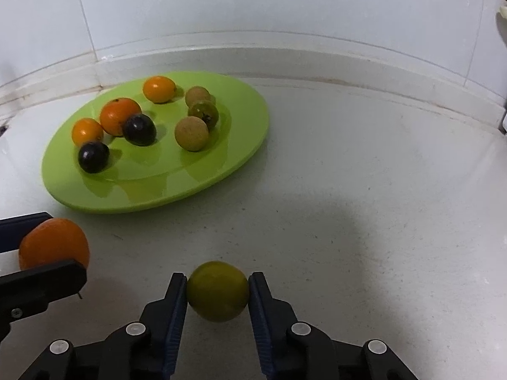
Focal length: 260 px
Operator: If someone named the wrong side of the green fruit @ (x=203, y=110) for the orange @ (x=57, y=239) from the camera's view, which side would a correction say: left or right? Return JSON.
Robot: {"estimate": "left"}
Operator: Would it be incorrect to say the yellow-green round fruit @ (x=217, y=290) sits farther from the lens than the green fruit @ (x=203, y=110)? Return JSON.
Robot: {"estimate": "yes"}
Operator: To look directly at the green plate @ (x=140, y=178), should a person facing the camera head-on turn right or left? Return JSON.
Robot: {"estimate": "right"}
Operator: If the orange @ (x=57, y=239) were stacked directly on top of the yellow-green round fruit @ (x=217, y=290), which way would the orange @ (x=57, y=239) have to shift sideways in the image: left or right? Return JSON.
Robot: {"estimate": "right"}
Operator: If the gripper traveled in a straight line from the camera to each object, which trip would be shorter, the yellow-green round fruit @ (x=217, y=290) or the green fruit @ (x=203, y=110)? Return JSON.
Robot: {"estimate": "the yellow-green round fruit"}
